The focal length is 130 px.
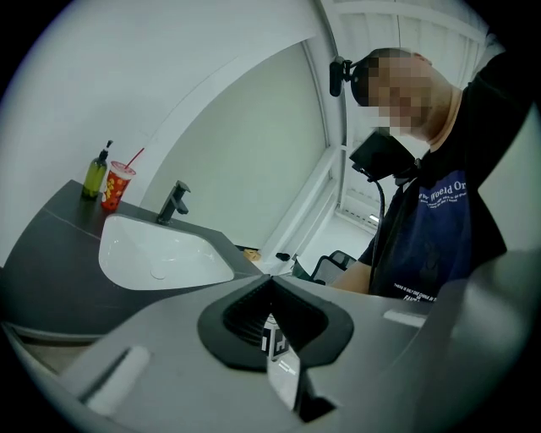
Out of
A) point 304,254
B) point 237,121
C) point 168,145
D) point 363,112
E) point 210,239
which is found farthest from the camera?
point 304,254

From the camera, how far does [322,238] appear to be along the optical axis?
361.0 centimetres

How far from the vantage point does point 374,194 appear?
226.1 centimetres

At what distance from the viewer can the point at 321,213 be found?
2986 millimetres

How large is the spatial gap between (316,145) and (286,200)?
2.679 feet

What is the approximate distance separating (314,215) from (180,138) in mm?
2308

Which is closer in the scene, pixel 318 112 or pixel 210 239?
pixel 210 239

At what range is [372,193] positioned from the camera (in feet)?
7.514

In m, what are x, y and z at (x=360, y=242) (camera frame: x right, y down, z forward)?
(2.612, 0.860, 3.146)

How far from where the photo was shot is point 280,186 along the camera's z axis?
134.9 centimetres

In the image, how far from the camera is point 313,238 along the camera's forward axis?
2.962m

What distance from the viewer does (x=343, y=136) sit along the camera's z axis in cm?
154.2

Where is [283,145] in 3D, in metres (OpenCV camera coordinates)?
(0.139, -0.609, 1.101)

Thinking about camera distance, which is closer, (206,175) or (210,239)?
(210,239)

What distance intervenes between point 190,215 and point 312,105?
154.8 cm

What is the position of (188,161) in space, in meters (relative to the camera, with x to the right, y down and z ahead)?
(-0.452, -0.290, 0.635)

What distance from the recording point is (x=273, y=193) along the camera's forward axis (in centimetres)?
132.6

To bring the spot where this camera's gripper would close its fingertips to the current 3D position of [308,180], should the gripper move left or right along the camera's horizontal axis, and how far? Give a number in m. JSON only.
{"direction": "right", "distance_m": 0.534}

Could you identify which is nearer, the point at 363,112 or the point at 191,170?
the point at 191,170

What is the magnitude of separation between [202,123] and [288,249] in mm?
2218

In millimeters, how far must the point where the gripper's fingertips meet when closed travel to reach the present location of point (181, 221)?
603

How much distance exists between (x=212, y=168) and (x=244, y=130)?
0.339 m

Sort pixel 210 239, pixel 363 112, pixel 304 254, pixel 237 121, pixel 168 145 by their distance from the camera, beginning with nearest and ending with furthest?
pixel 168 145
pixel 210 239
pixel 237 121
pixel 363 112
pixel 304 254

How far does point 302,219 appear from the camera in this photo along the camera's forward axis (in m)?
2.303

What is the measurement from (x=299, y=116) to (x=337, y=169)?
146.1cm

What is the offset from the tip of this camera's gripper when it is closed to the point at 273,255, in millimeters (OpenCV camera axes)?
(58, 535, 1562)

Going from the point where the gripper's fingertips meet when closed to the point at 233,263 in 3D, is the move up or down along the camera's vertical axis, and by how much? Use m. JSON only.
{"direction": "down", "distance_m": 0.171}
